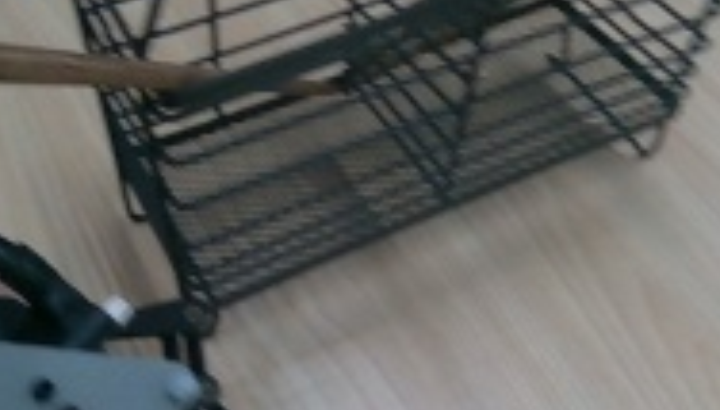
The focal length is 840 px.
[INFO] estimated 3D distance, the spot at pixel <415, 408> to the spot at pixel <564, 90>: 0.175 metres
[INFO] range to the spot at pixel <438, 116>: 0.372 metres
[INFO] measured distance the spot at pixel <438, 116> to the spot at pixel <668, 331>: 0.130 metres
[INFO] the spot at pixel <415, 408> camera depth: 0.281 metres
